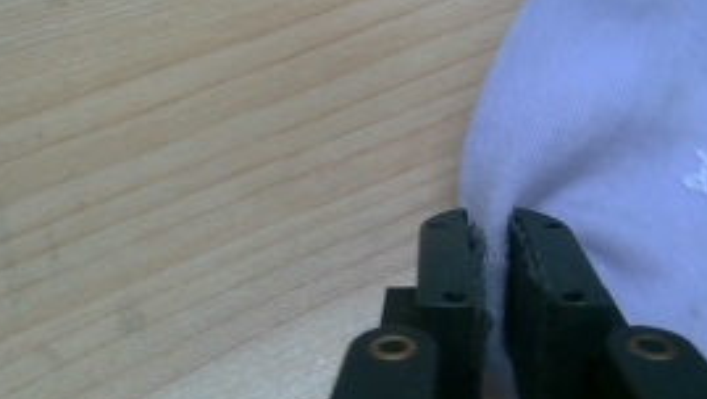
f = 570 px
[INFO] camera range to point (676, 72): 12 cm
[INFO] extra depth of point (314, 9) over the lavender sock at (661, 108): 4 cm
[INFO] point (337, 206) ↔ the lavender sock at (661, 108) distance: 7 cm
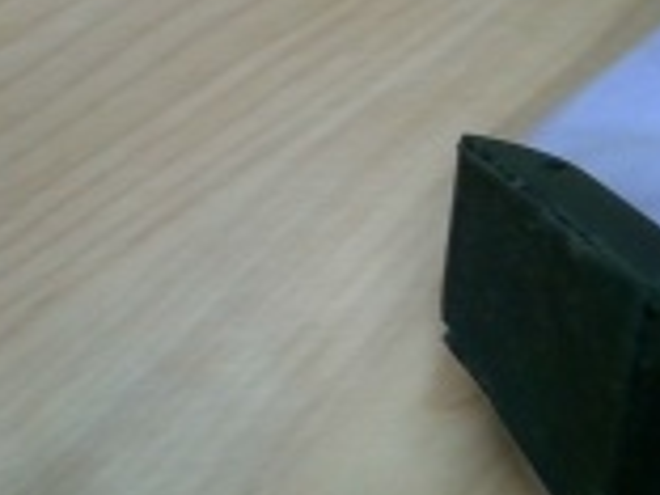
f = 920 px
[INFO] camera range to point (552, 40): 21 cm
[INFO] extra depth of point (471, 69) over point (573, 471): 11 cm
[INFO] point (552, 40) ↔ point (416, 336) distance: 8 cm
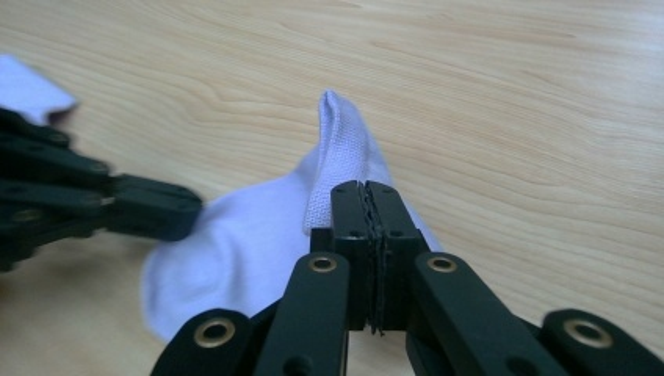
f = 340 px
[INFO] camera range to the ribbed cuff at (339, 154): 16 cm
[INFO] extra depth of point (572, 182) over point (638, 312): 4 cm
[INFO] the ribbed cuff at (339, 154) ↔ point (470, 86) distance: 13 cm
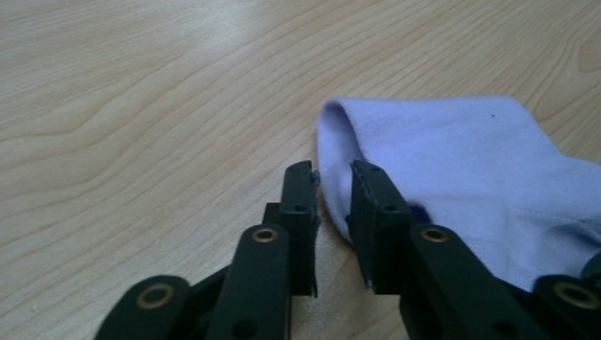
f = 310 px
[INFO] camera range to point (47, 160): 11 cm
[INFO] the sock at (459, 163) ↔ point (214, 190) distance: 9 cm
